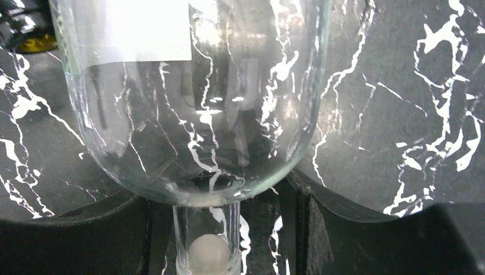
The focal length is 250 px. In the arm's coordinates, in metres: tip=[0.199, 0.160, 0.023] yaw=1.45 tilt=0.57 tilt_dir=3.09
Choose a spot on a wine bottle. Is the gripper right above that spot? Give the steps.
Wine bottle: at (27, 37)
Spot straight below the gripper: (231, 161)
Offset right in the picture: about -0.065 m
Offset up in the picture: about 0.070 m
Picture right, in the arm's axes = (cos(yaw), sin(yaw)) = (cos(1.45), sin(1.45)) = (0.121, 0.993)
Picture up, in the arm's axes = (-sin(yaw), cos(yaw)) = (-0.993, 0.121)
Move = offset right * picture right + offset up * picture up = -0.065 * (0.121, 0.993) + 0.070 * (-0.993, 0.121) = (-0.077, -0.056) m
New position = tip + move = (0.199, 0.160) + (-0.077, -0.056) = (0.122, 0.104) m
Length of the move = sqrt((-0.077)^2 + (-0.056)^2) = 0.095 m
Lined up (within 0.02 m)? 0.095 >= 0.02, so no
